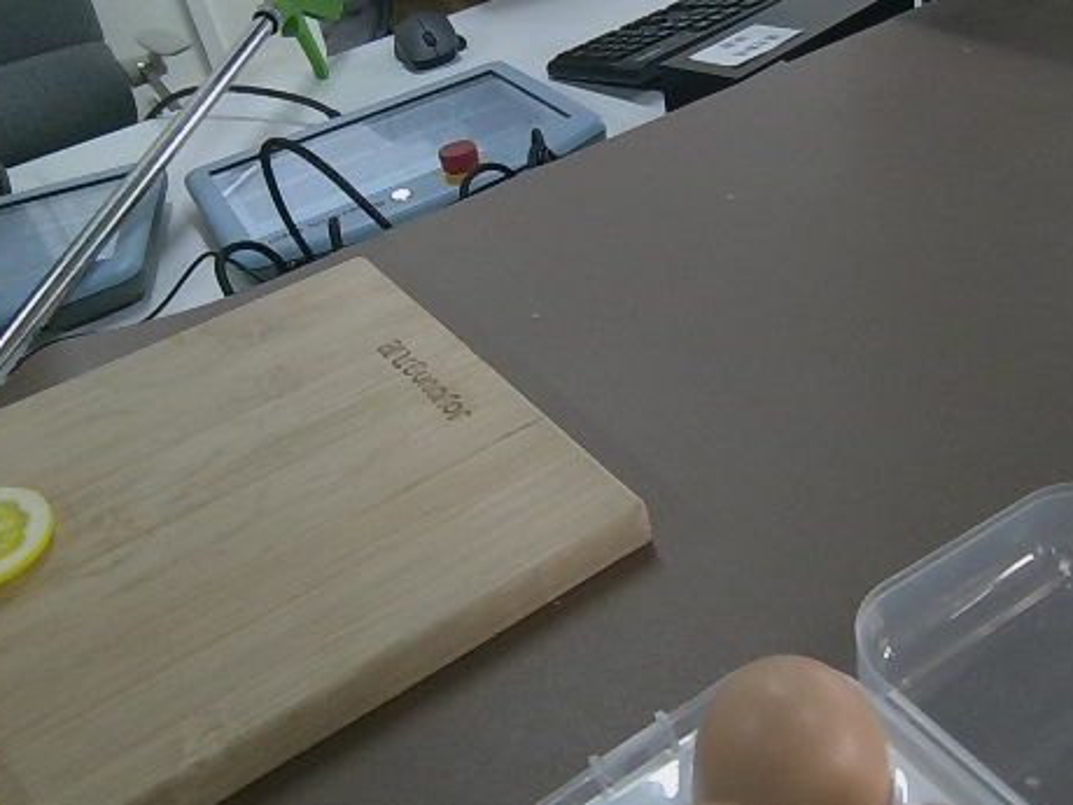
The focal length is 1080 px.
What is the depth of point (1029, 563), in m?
0.31
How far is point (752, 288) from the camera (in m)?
0.47
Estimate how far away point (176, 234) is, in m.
0.86
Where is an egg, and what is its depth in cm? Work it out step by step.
Position in the image: (789, 747)
Edge pixels: (708, 707), (889, 798)
Span in the image = sqrt((889 - 708)^2 + (798 - 707)^2) = 203 px
Actual span ≈ 4.2 cm
Depth = focal length * actual span / span in the image = 1080 * 4.2 / 203 = 22.3 cm
